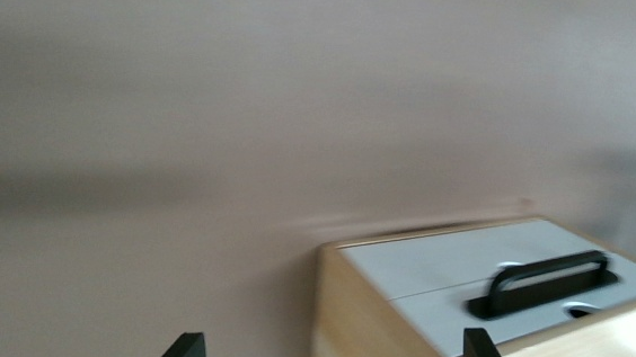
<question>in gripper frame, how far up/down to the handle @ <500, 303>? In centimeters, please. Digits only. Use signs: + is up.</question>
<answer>-6.3</answer>
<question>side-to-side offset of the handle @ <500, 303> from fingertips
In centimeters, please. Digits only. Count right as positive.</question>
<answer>+12.3</answer>
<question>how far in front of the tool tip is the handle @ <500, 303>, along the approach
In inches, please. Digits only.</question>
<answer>7.6</answer>
